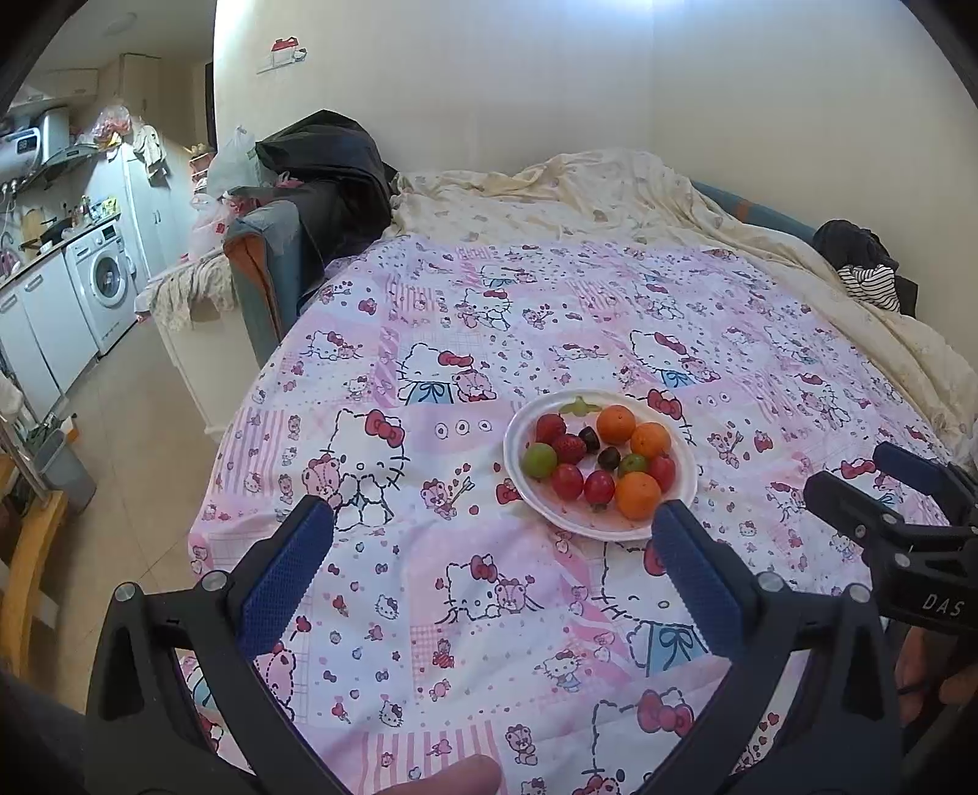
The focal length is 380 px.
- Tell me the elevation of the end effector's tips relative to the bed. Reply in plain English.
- The drop is 16.3 centimeters.
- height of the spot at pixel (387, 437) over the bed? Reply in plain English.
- Its height is 1.9 centimeters.
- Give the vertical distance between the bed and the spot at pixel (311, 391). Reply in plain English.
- It's 3.4 centimeters up.
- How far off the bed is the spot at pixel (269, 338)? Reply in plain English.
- Its height is 2.0 centimeters.
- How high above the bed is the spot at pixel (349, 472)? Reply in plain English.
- It's 1.6 centimeters up.
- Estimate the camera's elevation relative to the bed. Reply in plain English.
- The camera is at 27.2 centimeters.
